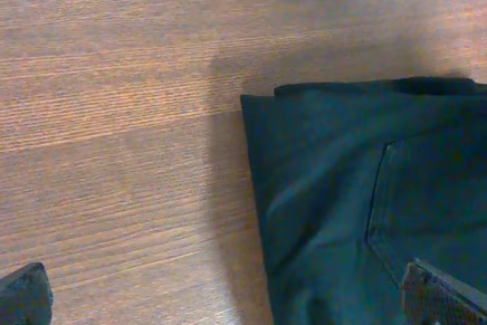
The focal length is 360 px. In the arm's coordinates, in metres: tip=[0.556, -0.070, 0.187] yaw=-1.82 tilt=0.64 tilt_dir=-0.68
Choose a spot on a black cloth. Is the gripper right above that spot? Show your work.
Black cloth: pixel (414, 168)
Going straight down, the gripper lands at: (152, 223)
Offset right in the image ≈ 0.185 m
Offset up in the image ≈ 0.045 m
Image right, in the arm's axes = (cos(yaw), sin(yaw)) = (cos(-1.82), sin(-1.82)) = (-0.247, -0.969)
Image up, in the arm's axes = (-sin(yaw), cos(yaw)) = (0.969, -0.247)
Move = offset right × image right + offset up × image up = 0.185 × (-0.247, -0.969) + 0.045 × (0.969, -0.247) = (-0.002, -0.190) m
Target = tip + move = (0.556, -0.070) + (-0.002, -0.190) = (0.554, -0.260) m
Length of the move = √((-0.002)² + (-0.190)²) = 0.190 m
Lined up (within 0.02 m)? 0.190 ≥ 0.02, so no
